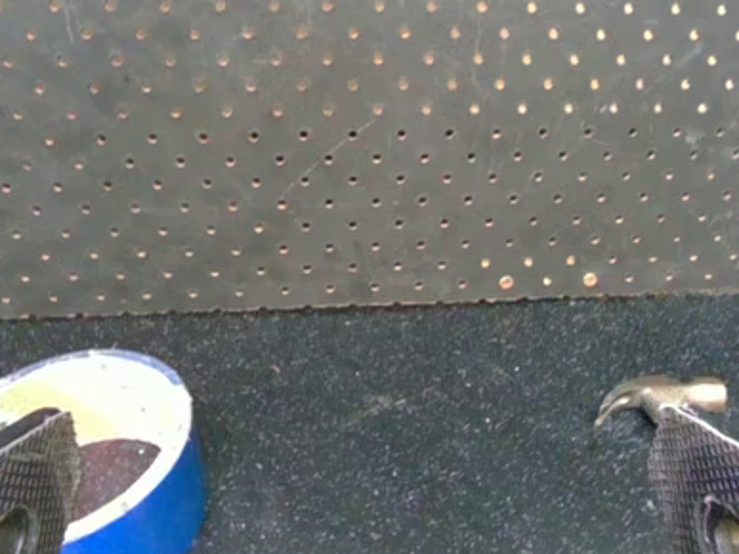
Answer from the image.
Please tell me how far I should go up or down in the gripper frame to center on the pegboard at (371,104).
You'd move 28 mm down.
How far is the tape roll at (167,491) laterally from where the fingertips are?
Probably 71 mm to the left.
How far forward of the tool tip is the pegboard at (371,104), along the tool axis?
About 255 mm along the axis.
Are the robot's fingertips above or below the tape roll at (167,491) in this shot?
The robot's fingertips appear above the tape roll at (167,491) in the shot.
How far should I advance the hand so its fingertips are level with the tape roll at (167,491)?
Roughly 72 mm.
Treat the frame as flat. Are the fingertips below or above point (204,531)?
In the frame, the fingertips are above point (204,531).
